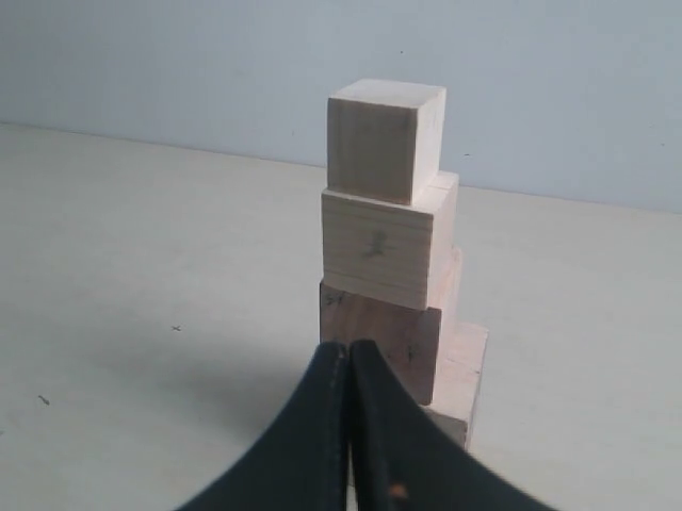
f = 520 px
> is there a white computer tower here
no
> What's the camera's distance to the tower? Measure in cm. Just the number.
22.5
> From where this photo was taken, how far away is the surface at (262, 364)? Measure in cm. Just the number.
40.2
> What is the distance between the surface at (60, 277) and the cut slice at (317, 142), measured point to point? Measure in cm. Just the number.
no cut slice visible
